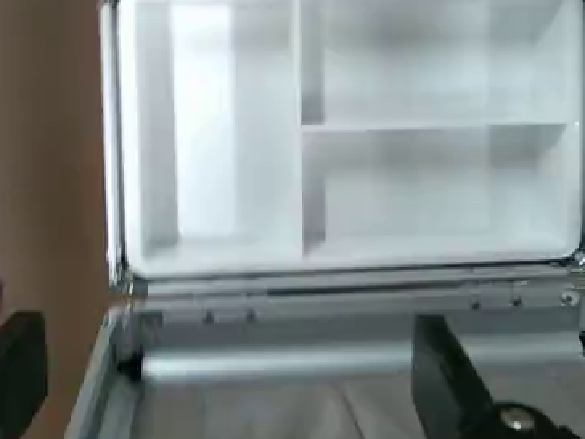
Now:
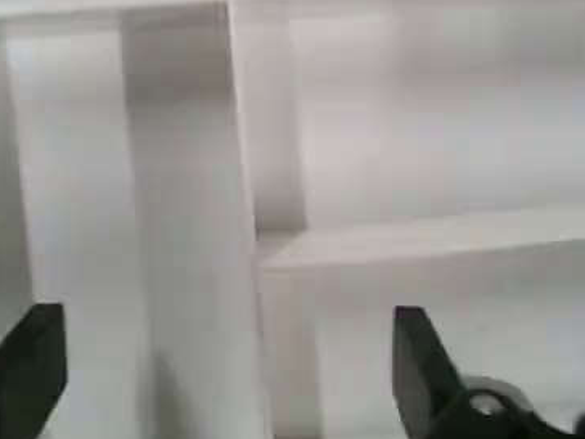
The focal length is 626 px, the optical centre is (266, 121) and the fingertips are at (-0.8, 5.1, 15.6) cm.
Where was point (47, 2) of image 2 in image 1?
out of view
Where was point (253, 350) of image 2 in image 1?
[296, 180]
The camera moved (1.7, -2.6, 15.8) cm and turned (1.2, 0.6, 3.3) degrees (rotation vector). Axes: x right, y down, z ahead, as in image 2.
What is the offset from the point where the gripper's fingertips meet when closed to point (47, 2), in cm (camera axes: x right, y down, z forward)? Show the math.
In image 1: out of view, so can't triangulate
Depth ≈ 14.8 cm
Right of the camera = (x − centre x) × depth / focal length = (47 − 266) × 14.8 / 626 = -5.2 cm
Down from the camera = (y − centre y) × depth / focal length = (2 − 121) × 14.8 / 626 = -2.8 cm
Offset = (right, down, depth) − fingertips = (-5.2, -2.8, 14.8) − (-0.8, 5.1, 15.6) = (-4.4, -7.9, -0.8) cm
If I closed now, would that point be between the fingertips? no
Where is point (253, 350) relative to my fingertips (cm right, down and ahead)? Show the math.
In image 1: (296, 180)
Lens distortion: small
Corrected for the turn = (296, 180) rotated by (-1.2, -0.6, -3.3) degrees = (293, 192)
Disparity in y = 192 − 350 = -158 px
Pixels from centre = 192 − 121 = 71 px
Depth = (focal length × move down − pixels from centre × move ahead) / disparity = (626 × (-2.6) − 71 × 15.8) / (-158) = (-1627.6 − 1121.8) / (-158) = -2749.4 / (-158) = 17.4 cm
Right of the camera = (x − centre x) × depth / focal length = (253 − 266) × 17.4 / 626 = -0.4 cm
Down from the camera = (y − centre y) × depth / focal length = (350 − 121) × 17.4 / 626 = 6.4 cm
Offset = (right, down, depth) − fingertips = (-0.4, 6.4, 17.4) − (-0.8, 5.1, 15.6) = (0.4, 1.3, 1.8) cm
If I closed now, would that point be between the fingertips? no
